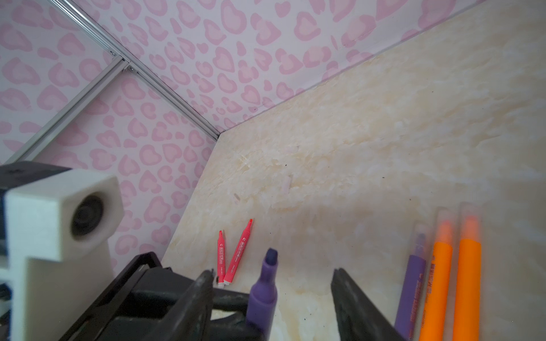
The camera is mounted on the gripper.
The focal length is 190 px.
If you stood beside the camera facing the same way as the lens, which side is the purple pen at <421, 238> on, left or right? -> right
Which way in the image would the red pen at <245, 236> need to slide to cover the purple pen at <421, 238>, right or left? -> right
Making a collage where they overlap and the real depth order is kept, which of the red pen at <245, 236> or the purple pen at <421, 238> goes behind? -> the red pen
